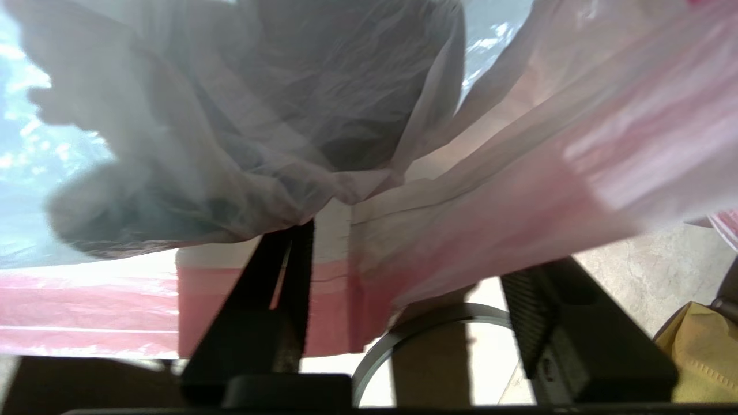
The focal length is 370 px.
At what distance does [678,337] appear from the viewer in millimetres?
433

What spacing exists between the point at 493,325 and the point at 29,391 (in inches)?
18.80

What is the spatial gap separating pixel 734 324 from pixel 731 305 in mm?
23

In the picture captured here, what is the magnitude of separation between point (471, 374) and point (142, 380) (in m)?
0.352

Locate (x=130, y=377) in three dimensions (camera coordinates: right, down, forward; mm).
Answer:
(-241, 168, 369)

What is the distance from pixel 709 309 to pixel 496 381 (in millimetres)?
278

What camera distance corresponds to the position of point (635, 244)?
413 mm

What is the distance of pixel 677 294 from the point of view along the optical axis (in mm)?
444

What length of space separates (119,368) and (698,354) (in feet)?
2.042

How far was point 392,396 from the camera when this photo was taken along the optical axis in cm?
41.1

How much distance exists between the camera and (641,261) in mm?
423

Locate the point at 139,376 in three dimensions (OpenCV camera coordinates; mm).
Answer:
(-233, 168, 370)

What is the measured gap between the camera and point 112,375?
1.202 feet

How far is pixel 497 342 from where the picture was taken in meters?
0.418

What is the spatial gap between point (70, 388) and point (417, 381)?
0.357m

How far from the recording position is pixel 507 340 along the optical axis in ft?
1.371

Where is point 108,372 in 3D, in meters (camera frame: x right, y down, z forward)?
(-0.260, 0.162, 0.365)

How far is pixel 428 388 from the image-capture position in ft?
1.368
